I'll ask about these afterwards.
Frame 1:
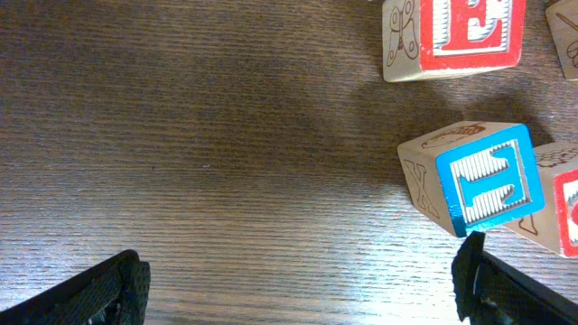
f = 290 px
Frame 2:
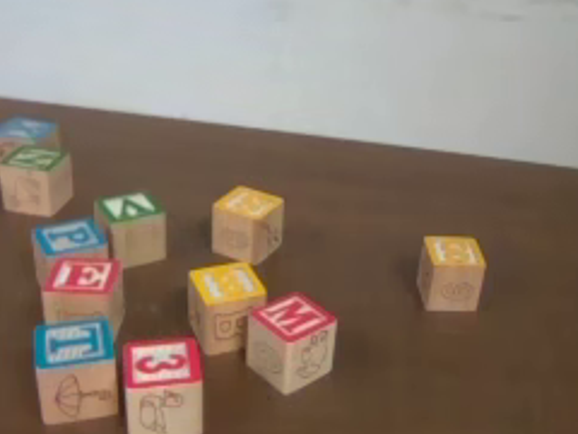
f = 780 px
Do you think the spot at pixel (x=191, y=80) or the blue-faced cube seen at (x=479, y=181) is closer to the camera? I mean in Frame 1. The blue-faced cube seen at (x=479, y=181) is in front.
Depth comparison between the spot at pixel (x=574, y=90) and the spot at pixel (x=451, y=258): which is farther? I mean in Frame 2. The farther one is the spot at pixel (x=574, y=90).
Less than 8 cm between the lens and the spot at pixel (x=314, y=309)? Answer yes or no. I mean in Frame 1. no
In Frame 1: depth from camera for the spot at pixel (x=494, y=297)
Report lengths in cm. Around 7.0 cm.
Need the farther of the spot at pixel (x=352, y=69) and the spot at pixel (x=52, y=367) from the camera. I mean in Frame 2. The spot at pixel (x=352, y=69) is the farther one.
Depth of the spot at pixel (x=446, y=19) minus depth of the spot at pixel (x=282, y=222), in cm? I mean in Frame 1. Looks like -4.2 cm.
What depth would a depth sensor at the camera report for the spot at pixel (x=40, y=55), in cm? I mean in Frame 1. The camera is 10.9 cm from the spot at pixel (x=40, y=55).
